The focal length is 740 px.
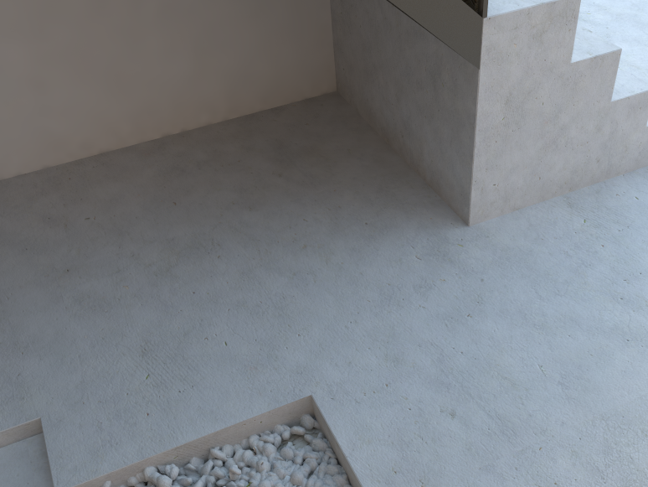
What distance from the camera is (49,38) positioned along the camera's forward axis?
2828 mm

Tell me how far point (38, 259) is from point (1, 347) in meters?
0.42

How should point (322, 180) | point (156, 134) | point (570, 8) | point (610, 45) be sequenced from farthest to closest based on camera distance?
point (156, 134), point (322, 180), point (610, 45), point (570, 8)

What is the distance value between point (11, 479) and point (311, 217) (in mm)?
1289

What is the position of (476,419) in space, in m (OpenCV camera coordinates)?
(0.41, 0.47, 1.93)

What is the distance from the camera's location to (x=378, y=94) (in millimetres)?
2982

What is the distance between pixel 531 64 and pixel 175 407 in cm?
147

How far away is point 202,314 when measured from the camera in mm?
2335

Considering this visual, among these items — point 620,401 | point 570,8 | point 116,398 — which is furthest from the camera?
point 570,8

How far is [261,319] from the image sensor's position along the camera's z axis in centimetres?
230

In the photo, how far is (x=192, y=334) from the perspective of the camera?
2.27 m

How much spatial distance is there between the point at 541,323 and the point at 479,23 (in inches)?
34.7

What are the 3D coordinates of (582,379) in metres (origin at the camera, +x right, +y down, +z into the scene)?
(0.72, 0.38, 2.00)

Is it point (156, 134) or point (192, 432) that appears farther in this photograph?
point (156, 134)

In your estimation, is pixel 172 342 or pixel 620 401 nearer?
pixel 620 401

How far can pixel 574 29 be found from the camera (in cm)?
228

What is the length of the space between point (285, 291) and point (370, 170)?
0.74m

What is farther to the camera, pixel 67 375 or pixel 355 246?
pixel 355 246

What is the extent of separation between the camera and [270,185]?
9.41 feet

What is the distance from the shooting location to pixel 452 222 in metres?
2.60

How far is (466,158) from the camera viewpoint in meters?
2.45

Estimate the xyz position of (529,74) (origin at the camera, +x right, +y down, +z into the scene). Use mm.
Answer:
(633, -518, 2302)

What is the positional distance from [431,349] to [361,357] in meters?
0.21
